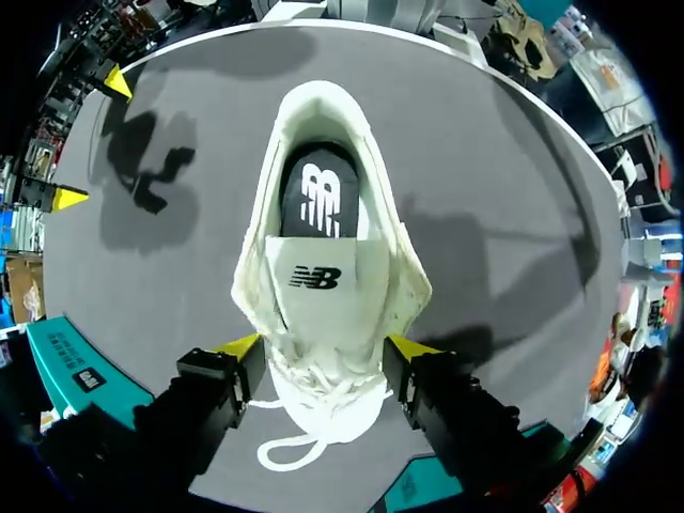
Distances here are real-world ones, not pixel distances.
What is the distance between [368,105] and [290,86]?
0.097 metres

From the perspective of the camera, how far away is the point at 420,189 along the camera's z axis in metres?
0.211

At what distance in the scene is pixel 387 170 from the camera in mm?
211

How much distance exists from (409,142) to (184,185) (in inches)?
10.10

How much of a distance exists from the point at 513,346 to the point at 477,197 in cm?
20.3

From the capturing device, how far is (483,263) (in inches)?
8.33

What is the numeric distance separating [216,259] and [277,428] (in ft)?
0.704

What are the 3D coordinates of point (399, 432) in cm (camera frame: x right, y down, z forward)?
(8.2, 22.3, 21.3)

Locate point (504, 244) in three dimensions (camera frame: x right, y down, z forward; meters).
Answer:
(0.201, -0.014, 0.212)

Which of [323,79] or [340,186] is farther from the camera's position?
[323,79]

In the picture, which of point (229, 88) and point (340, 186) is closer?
point (340, 186)

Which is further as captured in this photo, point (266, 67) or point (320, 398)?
point (266, 67)

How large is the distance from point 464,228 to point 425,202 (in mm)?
52

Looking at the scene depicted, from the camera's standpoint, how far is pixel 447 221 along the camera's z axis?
0.211m

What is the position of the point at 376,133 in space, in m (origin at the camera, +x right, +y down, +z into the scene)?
(0.044, -0.129, 0.211)

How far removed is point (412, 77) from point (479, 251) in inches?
9.18

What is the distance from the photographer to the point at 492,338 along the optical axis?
0.697 ft

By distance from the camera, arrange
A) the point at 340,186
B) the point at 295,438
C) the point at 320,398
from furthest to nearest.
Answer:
the point at 295,438 → the point at 340,186 → the point at 320,398

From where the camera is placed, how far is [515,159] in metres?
0.212

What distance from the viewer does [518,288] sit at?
0.212 metres

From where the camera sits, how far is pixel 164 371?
21.1cm

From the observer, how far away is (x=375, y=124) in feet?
0.692

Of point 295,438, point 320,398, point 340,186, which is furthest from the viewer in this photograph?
point 295,438
